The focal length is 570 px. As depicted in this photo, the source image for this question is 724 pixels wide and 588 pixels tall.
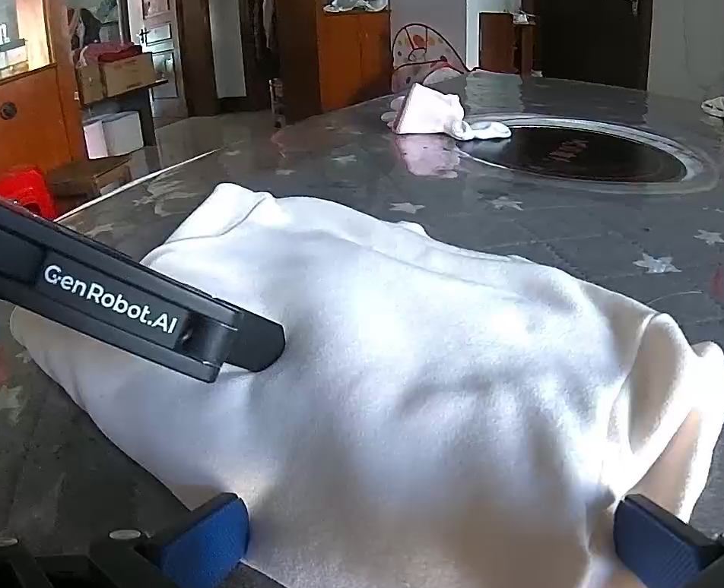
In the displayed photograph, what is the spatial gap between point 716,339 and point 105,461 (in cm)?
25.8

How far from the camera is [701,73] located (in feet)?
11.311

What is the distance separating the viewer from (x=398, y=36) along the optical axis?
147.53 inches

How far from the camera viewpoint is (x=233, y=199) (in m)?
0.310

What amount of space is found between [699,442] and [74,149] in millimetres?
2359

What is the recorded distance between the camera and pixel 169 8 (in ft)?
13.841

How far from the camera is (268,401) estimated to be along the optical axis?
0.562ft

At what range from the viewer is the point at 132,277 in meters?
0.126

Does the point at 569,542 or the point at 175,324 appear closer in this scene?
the point at 569,542

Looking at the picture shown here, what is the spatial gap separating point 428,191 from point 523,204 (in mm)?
72

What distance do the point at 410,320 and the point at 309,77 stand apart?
3484mm

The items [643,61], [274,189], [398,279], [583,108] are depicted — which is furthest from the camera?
[643,61]

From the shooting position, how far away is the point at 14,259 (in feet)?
0.369

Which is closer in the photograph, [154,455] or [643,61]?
[154,455]

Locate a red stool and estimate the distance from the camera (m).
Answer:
[20, 187], 1.601 m

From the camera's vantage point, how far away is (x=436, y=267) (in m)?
0.243

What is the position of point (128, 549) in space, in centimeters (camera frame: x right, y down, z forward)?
(-3.9, 4.0, 7.9)

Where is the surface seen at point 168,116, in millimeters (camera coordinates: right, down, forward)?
(-1677, -1547, 4509)
